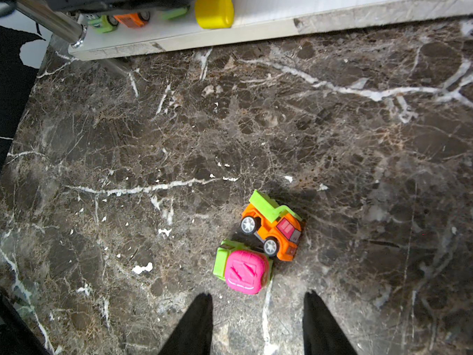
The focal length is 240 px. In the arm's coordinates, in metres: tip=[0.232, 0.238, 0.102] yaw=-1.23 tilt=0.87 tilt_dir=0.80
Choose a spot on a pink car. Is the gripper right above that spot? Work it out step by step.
Pink car: at (245, 271)
Spot straight below the gripper: (313, 275)
Offset right in the image ≈ -0.038 m
Offset up in the image ≈ 0.003 m
Image right, in the arm's axes = (cos(yaw), sin(yaw)) = (cos(-1.23), sin(-1.23)) = (0.334, -0.942)
Image up, in the arm's axes = (-sin(yaw), cos(yaw)) = (0.942, 0.334)
Move = offset right × image right + offset up × image up = -0.038 × (0.334, -0.942) + 0.003 × (0.942, 0.334) = (-0.010, 0.037) m
New position = tip + move = (0.232, 0.238) + (-0.010, 0.037) = (0.222, 0.275) m
Distance to move = √((-0.010)² + 0.037²) = 0.038 m
Lined up (within 0.02 m)? 0.038 ≥ 0.02, so no
